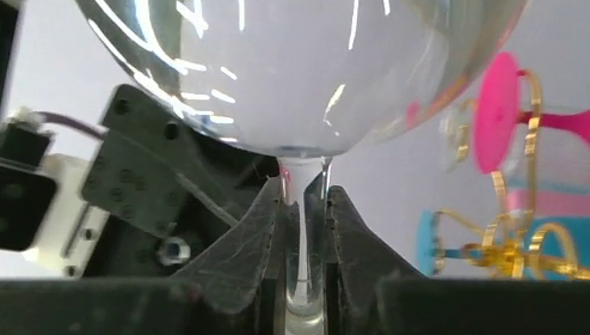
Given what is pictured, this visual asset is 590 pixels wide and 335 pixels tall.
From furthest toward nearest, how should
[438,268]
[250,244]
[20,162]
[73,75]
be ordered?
[73,75]
[438,268]
[20,162]
[250,244]

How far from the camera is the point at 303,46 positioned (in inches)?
3.83

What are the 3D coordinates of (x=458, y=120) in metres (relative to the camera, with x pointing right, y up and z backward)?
(0.131, 0.038, -0.407)

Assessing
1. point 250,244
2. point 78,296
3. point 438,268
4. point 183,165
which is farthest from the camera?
point 438,268

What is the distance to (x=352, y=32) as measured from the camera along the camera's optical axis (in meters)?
0.10

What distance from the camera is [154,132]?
23.1cm

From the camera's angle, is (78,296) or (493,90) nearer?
(78,296)

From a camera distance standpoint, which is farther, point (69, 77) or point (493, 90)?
point (69, 77)

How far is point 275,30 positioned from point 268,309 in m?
0.05

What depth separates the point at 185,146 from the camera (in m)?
0.22

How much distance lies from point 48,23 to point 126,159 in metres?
0.64

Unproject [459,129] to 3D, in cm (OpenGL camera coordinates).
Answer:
(13.0, 3.0, -40.3)

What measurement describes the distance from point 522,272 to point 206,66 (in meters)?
0.29

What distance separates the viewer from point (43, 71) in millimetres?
781

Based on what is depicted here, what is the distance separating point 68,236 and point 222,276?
21.1 cm

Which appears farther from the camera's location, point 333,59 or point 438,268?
point 438,268

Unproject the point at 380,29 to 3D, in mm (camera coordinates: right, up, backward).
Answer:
(16, 26, -96)

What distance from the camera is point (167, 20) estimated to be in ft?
0.32

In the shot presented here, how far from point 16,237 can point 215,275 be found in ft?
0.72

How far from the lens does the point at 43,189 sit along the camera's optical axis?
267 mm

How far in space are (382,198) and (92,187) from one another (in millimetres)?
610

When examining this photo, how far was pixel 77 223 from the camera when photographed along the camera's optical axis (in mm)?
266

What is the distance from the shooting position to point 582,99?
820mm
